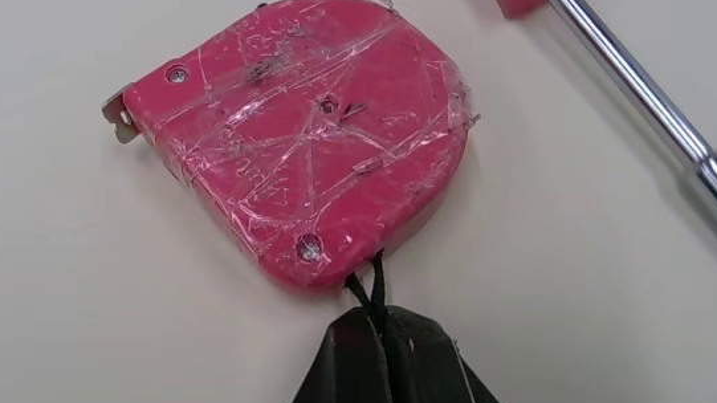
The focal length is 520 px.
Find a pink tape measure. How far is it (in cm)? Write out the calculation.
Pixel: (314, 123)
Edge pixels: (216, 36), (421, 223)
Apparent span = sqrt((421 - 216)^2 + (223 - 36)^2) = 277 px
Real span ≈ 5.7 cm
Depth = focal length * real span / apparent span = 520 * 5.7 / 277 = 10.7 cm
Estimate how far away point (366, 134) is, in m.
0.098
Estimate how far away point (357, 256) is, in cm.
9.3
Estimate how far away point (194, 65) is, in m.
0.105
